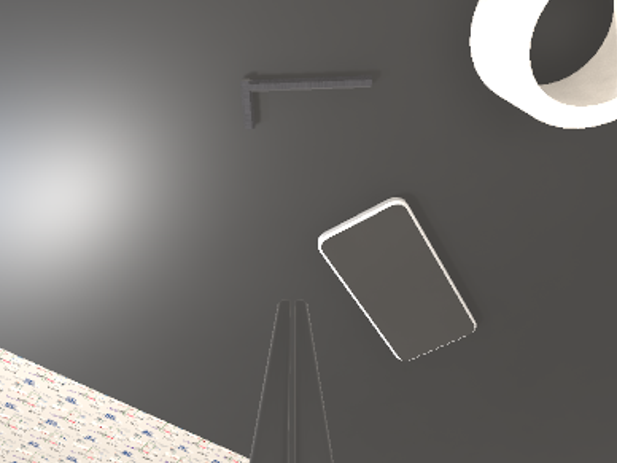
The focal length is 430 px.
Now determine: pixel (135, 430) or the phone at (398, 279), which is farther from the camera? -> pixel (135, 430)
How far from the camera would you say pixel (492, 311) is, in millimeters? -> 392 millimeters
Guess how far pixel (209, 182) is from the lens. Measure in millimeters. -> 309 millimeters
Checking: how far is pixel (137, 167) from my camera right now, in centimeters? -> 30.0 centimeters
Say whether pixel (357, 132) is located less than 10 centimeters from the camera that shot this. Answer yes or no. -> no
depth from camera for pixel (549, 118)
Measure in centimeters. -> 24.4 centimeters
